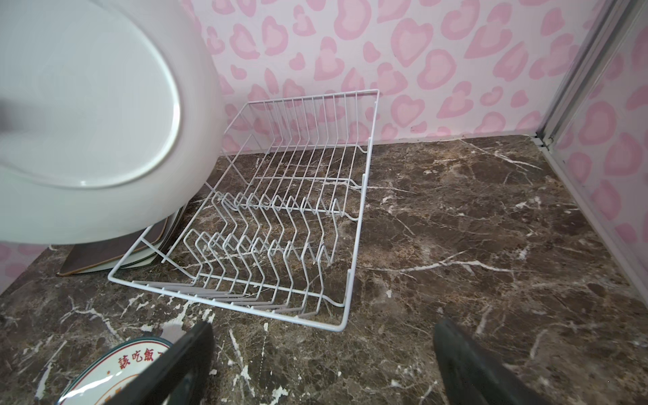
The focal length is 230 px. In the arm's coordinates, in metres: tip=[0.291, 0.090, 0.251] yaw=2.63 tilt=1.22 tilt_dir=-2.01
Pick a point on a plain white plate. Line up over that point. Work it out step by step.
Plain white plate: pixel (113, 121)
Where the gripper would land: (363, 393)
Offset right in the image ≈ -0.131 m
Offset up in the image ≈ 0.118 m
Image right, in the arm's axes = (cos(yaw), sin(yaw)) = (cos(2.63), sin(2.63)) = (-0.872, 0.490)
Image up, in the arm's axes = (-sin(yaw), cos(yaw)) = (-0.490, -0.872)
Move = offset right × image right + offset up × image up = -0.131 × (-0.872, 0.490) + 0.118 × (-0.490, -0.872) = (0.056, -0.167) m
Target = tip + move = (0.291, 0.090) + (0.056, -0.167) = (0.347, -0.077) m
Length of the move = √(0.056² + (-0.167)²) = 0.176 m
Lined up before the move (within 0.02 m)? 0.176 ≥ 0.02, so no
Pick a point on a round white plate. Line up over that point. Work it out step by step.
Round white plate: pixel (113, 372)
Where the gripper would land: (363, 393)
Offset right in the image ≈ -0.343 m
Offset up in the image ≈ 0.030 m
Image right, in the arm's axes = (cos(yaw), sin(yaw)) = (cos(2.63), sin(2.63)) = (-0.872, 0.490)
Image up, in the arm's axes = (-sin(yaw), cos(yaw)) = (-0.490, -0.872)
Move = offset right × image right + offset up × image up = -0.343 × (-0.872, 0.490) + 0.030 × (-0.490, -0.872) = (0.284, -0.194) m
Target = tip + move = (0.291, 0.090) + (0.284, -0.194) = (0.575, -0.104) m
Length of the move = √(0.284² + (-0.194)²) = 0.344 m
Lined up before the move (within 0.02 m)? 0.344 ≥ 0.02, so no
